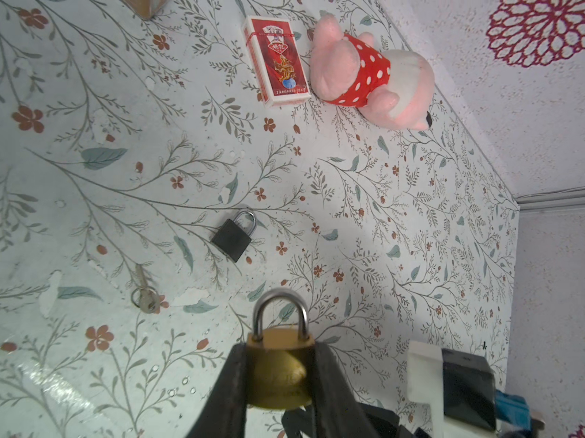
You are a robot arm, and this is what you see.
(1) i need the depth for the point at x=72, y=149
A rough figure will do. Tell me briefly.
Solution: The range from the camera to the point at x=72, y=149 is 185 mm.
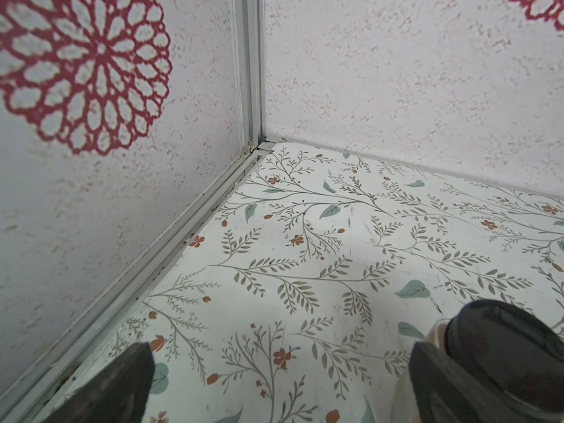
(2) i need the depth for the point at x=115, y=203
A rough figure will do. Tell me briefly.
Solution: The range from the camera to the point at x=115, y=203 is 286 mm.
